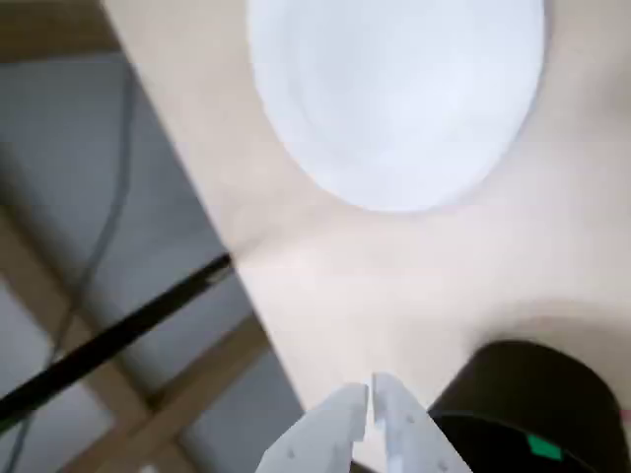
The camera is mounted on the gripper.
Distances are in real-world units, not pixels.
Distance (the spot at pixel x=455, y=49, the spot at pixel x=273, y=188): 0.169 metres.
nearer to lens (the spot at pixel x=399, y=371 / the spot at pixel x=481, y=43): The spot at pixel x=481, y=43.
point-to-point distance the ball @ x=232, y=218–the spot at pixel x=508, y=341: Not visible.
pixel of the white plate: x=394, y=89
